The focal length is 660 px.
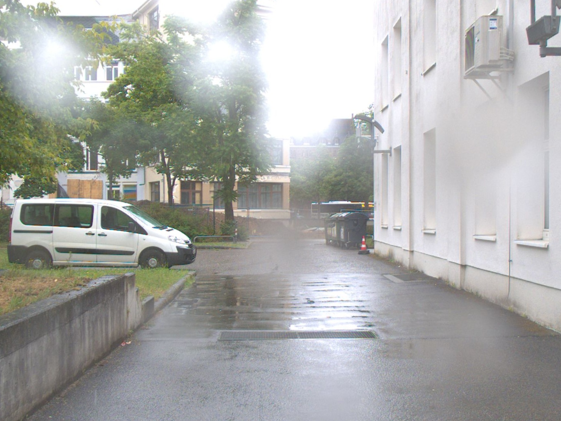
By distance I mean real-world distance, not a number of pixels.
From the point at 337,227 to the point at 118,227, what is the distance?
13.2 metres

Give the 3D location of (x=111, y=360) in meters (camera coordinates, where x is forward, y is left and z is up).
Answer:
(7.27, 1.88, -1.58)

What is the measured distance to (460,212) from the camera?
12796mm

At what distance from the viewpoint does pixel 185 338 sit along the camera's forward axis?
8435 mm

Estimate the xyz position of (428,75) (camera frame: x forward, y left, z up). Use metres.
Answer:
(15.73, -3.53, 3.07)

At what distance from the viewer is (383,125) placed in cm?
2170

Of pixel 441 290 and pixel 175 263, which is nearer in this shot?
pixel 441 290

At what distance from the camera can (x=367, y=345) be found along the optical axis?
794 centimetres

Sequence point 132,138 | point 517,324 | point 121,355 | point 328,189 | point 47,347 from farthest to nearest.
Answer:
point 328,189
point 132,138
point 517,324
point 121,355
point 47,347

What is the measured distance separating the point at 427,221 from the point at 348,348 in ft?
29.2

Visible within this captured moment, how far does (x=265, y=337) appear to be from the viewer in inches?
338

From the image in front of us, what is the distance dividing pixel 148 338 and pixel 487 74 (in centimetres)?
645

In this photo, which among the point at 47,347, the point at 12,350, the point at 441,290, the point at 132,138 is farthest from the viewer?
the point at 132,138

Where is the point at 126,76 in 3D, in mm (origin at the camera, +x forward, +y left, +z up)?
(42557, 9955, 8288)

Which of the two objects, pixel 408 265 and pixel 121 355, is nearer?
pixel 121 355

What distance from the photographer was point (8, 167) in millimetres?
10458

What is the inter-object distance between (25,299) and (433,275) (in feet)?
37.5

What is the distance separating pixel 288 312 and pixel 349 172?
6537 cm

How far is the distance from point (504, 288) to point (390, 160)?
1005 centimetres

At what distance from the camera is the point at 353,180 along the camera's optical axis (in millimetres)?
74602

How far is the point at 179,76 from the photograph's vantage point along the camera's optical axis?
36.3 meters

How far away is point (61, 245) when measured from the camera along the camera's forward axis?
17.0m

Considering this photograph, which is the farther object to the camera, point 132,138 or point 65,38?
point 132,138
